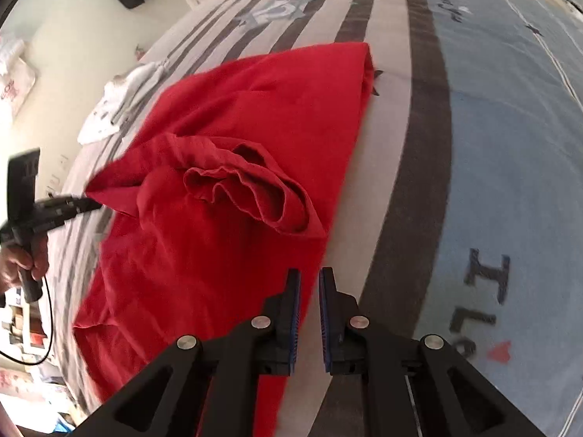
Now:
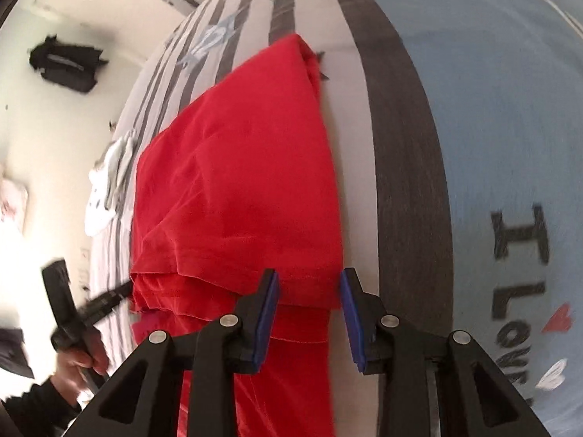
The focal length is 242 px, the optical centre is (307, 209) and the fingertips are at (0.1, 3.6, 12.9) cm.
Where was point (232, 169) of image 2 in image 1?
[264, 126]
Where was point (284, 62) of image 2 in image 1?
[346, 62]
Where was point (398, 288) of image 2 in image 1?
[384, 284]
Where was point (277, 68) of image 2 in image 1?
[338, 64]
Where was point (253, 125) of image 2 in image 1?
[298, 99]
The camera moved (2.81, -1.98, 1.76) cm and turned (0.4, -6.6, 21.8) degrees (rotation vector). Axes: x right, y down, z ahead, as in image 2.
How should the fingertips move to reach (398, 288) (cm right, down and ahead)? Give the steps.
Match in image 1: (384, 284)
Lens distortion: too large to triangulate
Depth ≈ 11.4 cm
Right of the camera ≈ 4.7 cm
Down from the camera ≈ 4.1 cm
Offset = (right, down, depth) − fingertips = (4.7, 4.1, 11.4) − (0.1, 3.6, 12.9) = (4.6, 0.5, -1.5) cm
Between the fingers? maybe
